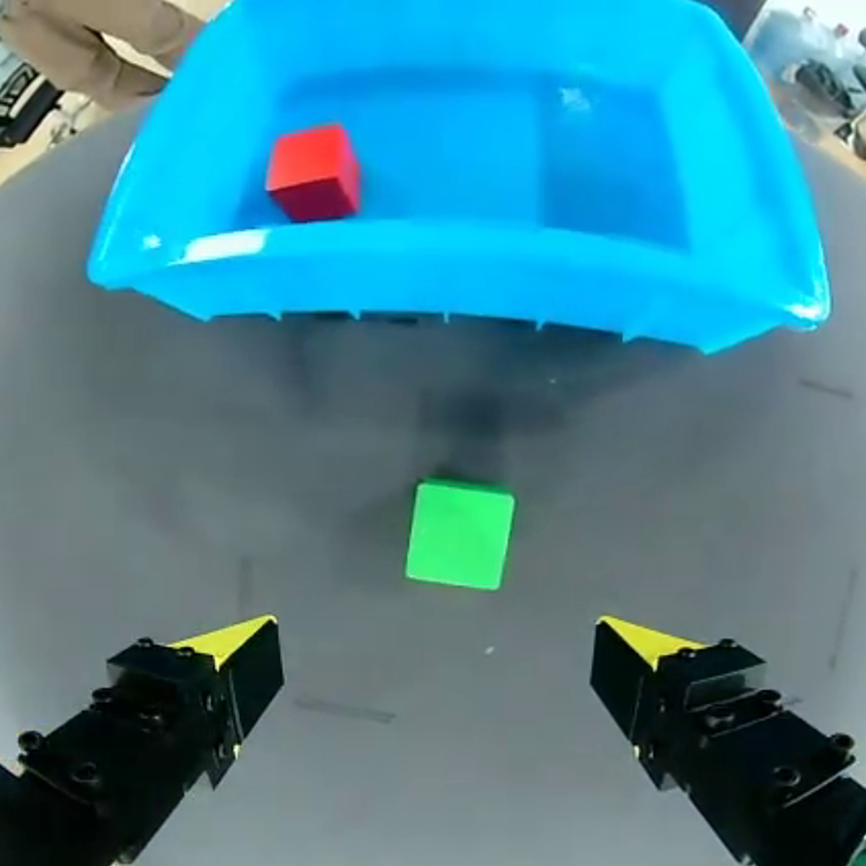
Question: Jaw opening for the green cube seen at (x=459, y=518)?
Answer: roughly 2.9 cm

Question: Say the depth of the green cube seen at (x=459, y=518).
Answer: roughly 12.9 cm

